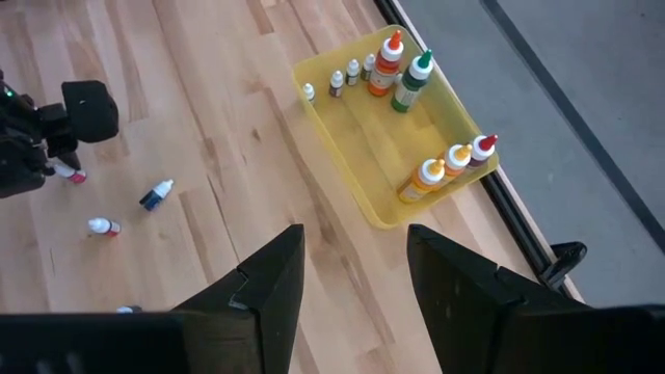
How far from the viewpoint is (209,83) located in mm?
513

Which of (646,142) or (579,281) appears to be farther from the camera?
(646,142)

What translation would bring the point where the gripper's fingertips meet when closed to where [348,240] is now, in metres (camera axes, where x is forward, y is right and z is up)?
(0.347, 0.015, -0.057)

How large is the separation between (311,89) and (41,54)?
1.365ft

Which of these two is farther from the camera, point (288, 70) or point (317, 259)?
point (288, 70)

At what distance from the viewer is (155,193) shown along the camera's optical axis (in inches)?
17.26

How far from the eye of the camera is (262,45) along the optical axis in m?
0.542

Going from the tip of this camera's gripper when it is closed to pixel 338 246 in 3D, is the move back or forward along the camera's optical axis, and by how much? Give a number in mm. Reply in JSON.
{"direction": "forward", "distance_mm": 343}

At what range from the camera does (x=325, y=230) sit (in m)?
0.458

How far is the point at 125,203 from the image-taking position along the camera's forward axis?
0.447 metres

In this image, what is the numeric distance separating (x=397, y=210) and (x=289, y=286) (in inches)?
16.05

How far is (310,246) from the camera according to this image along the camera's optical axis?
0.449 meters

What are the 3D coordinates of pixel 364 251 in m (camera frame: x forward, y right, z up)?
(0.453, 0.046, -0.091)

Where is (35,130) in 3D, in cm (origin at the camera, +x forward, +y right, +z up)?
(34.0, -29.9, 5.4)

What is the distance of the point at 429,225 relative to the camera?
1.546ft

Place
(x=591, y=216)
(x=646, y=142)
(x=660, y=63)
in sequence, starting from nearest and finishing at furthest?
(x=591, y=216) → (x=646, y=142) → (x=660, y=63)

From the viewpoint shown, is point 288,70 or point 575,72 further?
point 575,72

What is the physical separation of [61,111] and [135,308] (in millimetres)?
240

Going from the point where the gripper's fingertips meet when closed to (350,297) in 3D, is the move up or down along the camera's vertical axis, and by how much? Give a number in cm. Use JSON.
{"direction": "down", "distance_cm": 12.7}

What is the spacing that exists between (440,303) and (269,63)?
510mm

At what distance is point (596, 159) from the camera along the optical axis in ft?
5.009

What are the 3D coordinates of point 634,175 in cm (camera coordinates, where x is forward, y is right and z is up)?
(151.9, 138.3, 4.0)

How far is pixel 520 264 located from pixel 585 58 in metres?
1.796

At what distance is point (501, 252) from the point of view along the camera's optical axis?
0.466 meters

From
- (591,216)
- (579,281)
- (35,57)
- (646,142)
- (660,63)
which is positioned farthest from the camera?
(660,63)

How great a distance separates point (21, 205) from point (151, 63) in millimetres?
260

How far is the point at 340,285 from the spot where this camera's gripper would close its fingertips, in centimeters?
34.7
